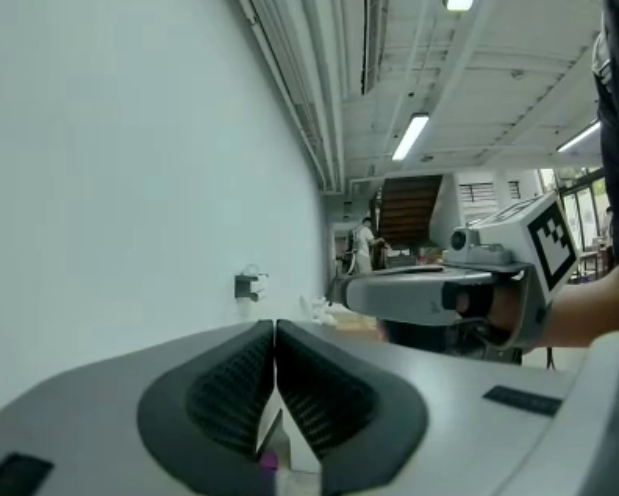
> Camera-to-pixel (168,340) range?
0.576 m
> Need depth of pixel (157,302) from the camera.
0.537 m
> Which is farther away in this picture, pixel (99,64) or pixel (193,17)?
pixel (193,17)
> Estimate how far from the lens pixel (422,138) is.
3.313 m
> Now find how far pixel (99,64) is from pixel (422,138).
3.984 m
